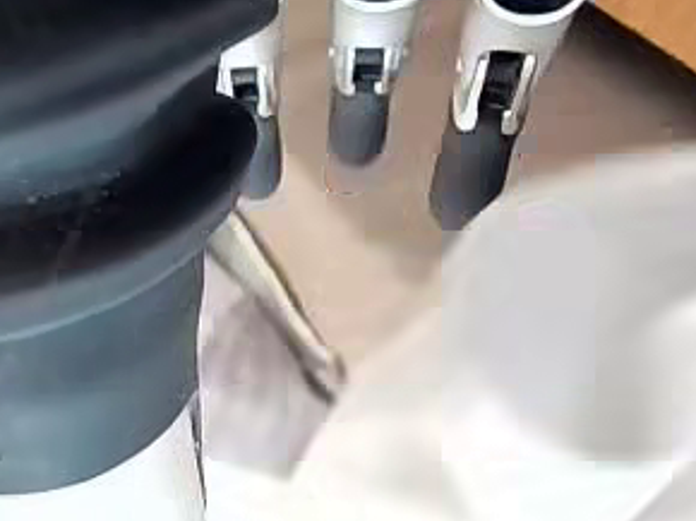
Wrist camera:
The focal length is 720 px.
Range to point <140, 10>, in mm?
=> approximately 49 mm
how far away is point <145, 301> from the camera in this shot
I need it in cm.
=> approximately 6.3 cm
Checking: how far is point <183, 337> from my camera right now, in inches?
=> approximately 2.8 in
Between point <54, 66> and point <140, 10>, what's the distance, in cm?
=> approximately 0.7 cm
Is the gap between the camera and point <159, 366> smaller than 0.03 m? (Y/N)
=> N
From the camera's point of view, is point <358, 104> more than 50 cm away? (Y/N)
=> N
